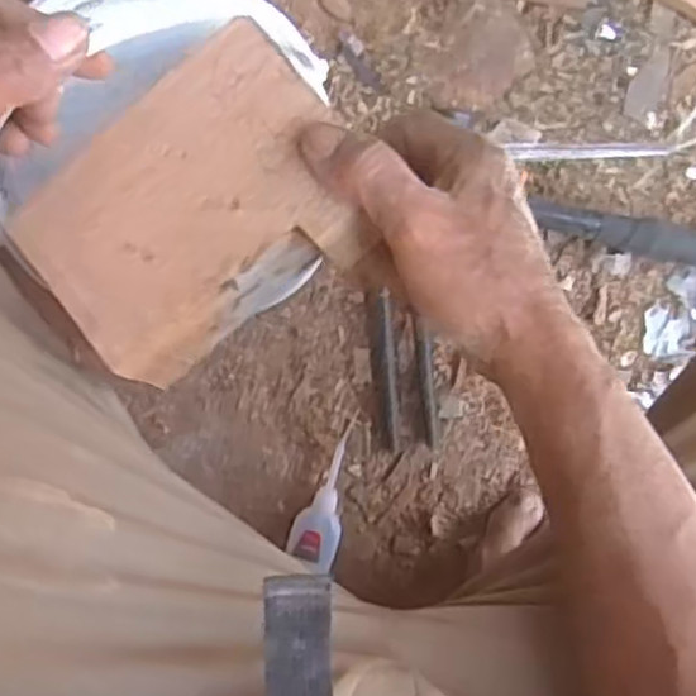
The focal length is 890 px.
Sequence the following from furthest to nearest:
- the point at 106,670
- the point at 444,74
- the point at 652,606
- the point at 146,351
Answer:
the point at 444,74
the point at 146,351
the point at 106,670
the point at 652,606

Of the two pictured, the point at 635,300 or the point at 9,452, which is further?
the point at 635,300

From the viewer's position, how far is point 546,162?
2.121 feet

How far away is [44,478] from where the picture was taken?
1.190ft

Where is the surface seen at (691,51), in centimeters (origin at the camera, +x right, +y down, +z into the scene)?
(25.0, -21.6, 64.3)

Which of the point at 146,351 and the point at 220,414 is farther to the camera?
the point at 220,414

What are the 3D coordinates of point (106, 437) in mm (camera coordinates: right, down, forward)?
(-102, 39, 386)

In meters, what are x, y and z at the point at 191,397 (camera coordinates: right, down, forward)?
(-0.112, 0.037, 0.648)

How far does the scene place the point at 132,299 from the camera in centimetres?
40.4

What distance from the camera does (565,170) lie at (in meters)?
0.650

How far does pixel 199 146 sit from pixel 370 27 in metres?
0.294

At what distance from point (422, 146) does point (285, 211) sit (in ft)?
0.238

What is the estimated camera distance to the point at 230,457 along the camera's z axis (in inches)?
25.68

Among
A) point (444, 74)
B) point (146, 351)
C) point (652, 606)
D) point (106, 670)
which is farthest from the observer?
point (444, 74)

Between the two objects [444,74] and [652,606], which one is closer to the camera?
[652,606]

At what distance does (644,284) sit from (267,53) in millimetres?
377

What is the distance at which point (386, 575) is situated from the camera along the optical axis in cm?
65.8

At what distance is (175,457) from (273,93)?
0.327m

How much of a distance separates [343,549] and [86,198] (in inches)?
13.65

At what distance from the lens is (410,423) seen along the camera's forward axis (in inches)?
26.03

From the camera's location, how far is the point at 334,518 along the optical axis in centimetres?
64.5

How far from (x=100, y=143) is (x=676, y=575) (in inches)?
11.89

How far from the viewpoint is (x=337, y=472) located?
646 mm
